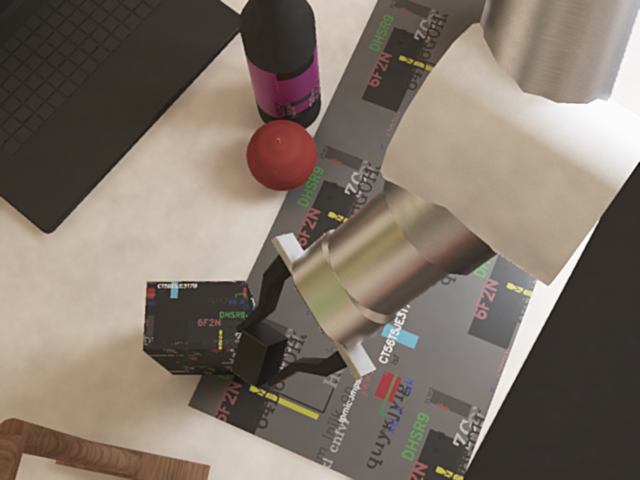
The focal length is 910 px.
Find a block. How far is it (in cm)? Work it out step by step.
Location: (259, 353)
Edges: (250, 383), (268, 325)
Apparent size = √((268 − 250)² + (383 − 325)²) = 61 px
Actual size ≈ 4.5 cm
Distance from the camera = focal length × actual size ÷ apparent size = 910 × 4.5 ÷ 61 = 67.1 cm
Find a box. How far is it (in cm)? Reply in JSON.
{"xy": [195, 324], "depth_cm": 85.0}
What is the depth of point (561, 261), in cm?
49.5
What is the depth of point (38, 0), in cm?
112.0
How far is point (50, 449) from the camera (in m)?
0.669
